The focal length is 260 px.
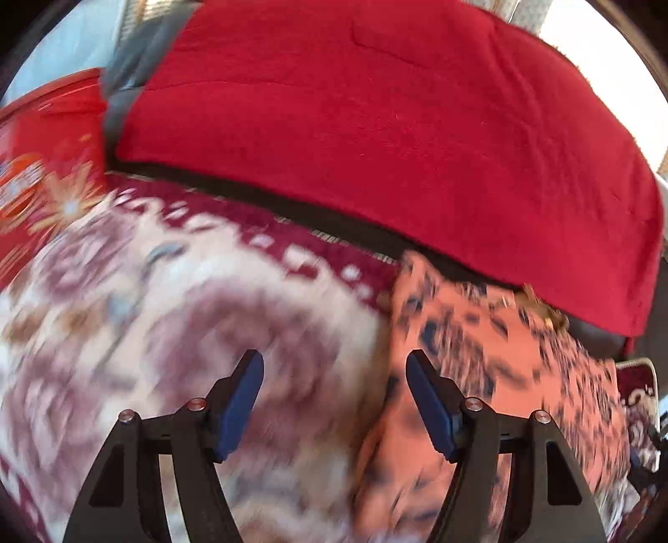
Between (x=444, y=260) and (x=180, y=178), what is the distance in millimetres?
369

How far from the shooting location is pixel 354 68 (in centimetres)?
24.5

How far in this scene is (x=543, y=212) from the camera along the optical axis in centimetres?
27.0

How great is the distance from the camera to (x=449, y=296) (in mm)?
228

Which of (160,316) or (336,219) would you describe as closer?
(160,316)

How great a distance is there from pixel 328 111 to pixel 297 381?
29.4 cm

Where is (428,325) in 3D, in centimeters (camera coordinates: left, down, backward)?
(-7.5, 3.1, -19.0)

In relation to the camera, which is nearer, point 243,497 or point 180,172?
point 243,497

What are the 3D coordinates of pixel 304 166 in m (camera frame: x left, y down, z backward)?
(0.033, -0.140, -0.278)

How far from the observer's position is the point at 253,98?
0.255 meters

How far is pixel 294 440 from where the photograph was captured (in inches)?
5.45

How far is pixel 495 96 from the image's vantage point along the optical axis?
237mm

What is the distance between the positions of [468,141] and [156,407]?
0.410 meters

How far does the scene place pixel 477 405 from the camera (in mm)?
68

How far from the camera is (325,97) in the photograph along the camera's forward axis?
25.6 centimetres

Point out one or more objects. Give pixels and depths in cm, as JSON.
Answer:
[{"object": "thick red fleece blanket", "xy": [395, 138], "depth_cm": 26.7}, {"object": "maroon-and-cream patterned rug", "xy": [167, 300], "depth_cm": 15.6}]

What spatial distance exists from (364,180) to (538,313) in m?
0.309

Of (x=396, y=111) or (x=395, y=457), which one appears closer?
(x=395, y=457)
